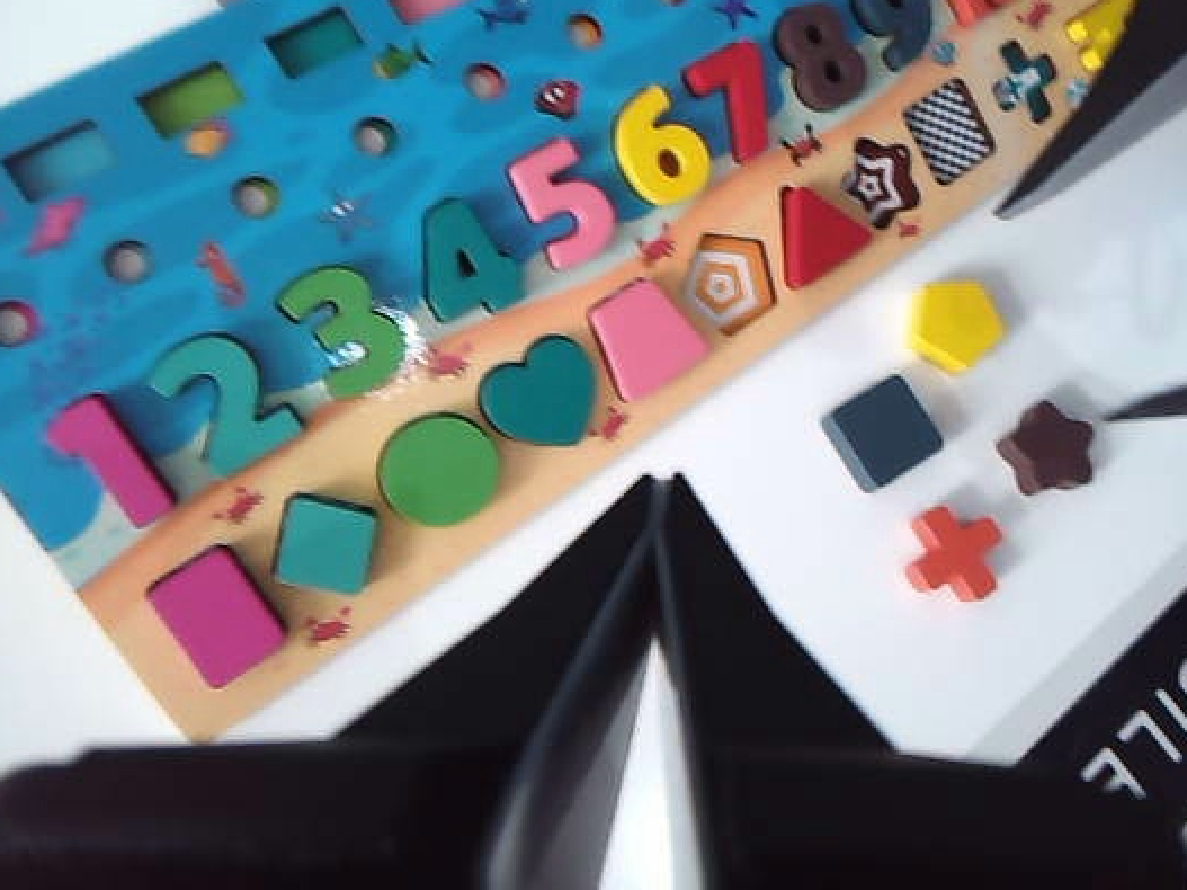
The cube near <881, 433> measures 4 centimeters across.
